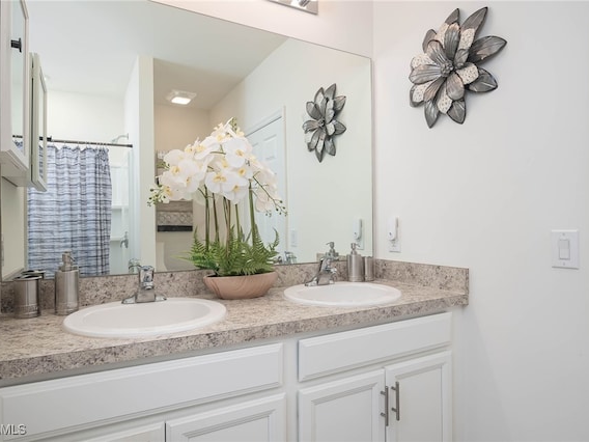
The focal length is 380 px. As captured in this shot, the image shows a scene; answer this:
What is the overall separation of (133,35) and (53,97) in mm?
381

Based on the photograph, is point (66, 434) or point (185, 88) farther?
point (185, 88)

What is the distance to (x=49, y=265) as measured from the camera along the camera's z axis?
125cm

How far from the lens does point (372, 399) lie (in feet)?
4.05

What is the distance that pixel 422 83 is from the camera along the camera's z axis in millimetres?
1600

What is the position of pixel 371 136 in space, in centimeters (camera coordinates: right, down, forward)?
(38, -42, 190)

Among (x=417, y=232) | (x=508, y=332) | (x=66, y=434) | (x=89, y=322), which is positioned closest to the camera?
(x=66, y=434)

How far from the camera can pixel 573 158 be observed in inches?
46.0

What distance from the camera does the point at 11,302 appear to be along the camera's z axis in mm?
1154

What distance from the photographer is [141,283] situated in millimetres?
1272

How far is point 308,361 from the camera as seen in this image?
110cm

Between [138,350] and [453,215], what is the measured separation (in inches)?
48.2

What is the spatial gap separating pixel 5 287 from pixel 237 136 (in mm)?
876

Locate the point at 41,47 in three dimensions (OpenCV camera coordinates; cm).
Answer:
(-84, -58, 125)

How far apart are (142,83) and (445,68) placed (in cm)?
117

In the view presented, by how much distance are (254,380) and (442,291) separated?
0.88m

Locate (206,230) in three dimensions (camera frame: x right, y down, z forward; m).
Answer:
(-0.35, 0.04, 1.49)

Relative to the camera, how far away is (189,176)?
1.31 meters

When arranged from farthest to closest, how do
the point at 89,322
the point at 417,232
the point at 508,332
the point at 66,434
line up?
the point at 417,232, the point at 508,332, the point at 89,322, the point at 66,434

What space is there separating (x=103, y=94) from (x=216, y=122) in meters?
0.41

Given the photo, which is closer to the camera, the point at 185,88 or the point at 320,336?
the point at 320,336

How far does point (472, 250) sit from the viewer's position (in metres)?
1.46

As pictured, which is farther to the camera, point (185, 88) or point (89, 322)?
point (185, 88)
